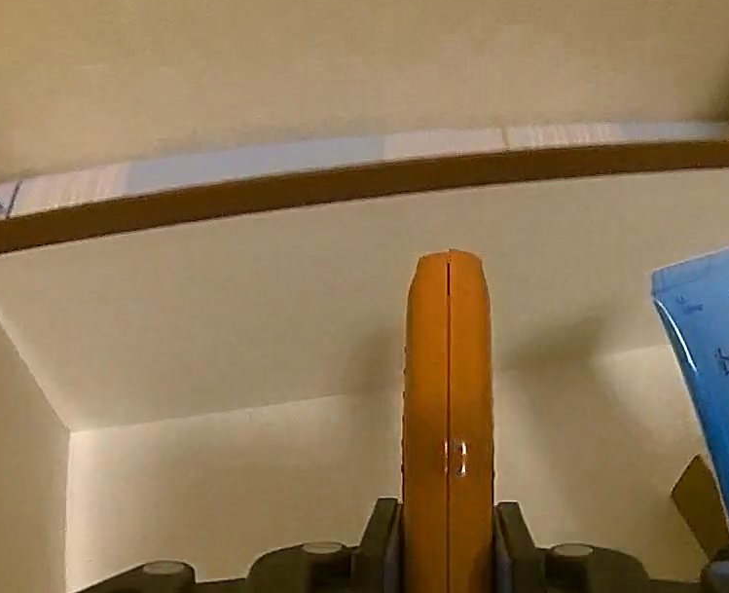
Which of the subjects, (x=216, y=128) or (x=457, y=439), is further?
(x=216, y=128)

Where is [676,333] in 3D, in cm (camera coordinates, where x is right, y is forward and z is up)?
(7.7, 16.7, -0.9)

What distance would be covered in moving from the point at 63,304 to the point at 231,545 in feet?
0.346

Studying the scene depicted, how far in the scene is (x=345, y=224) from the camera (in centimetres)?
22.3

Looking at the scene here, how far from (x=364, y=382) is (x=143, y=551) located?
0.362 feet

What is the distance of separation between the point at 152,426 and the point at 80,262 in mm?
95

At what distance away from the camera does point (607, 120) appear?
0.433 meters

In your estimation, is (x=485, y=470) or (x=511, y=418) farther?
(x=511, y=418)

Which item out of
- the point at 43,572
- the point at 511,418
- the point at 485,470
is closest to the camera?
the point at 485,470

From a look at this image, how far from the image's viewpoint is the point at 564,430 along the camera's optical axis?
0.281m

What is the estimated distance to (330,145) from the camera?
41.9 centimetres

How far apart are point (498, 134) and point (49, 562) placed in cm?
33.7

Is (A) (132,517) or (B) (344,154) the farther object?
(B) (344,154)

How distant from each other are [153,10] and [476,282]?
0.902 feet

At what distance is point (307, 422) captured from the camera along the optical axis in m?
0.288

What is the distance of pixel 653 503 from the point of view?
0.842 ft

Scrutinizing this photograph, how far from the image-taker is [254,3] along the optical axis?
0.353 m

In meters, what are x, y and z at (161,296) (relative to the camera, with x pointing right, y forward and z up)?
(-0.068, 0.235, 0.001)

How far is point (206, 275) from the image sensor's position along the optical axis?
23.1 cm

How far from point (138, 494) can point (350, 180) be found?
15.0cm

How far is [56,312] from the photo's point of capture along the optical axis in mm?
232

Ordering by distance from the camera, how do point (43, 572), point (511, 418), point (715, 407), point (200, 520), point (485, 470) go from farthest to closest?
point (511, 418), point (200, 520), point (43, 572), point (715, 407), point (485, 470)

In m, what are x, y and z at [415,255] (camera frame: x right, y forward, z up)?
(0.017, 0.239, 0.014)
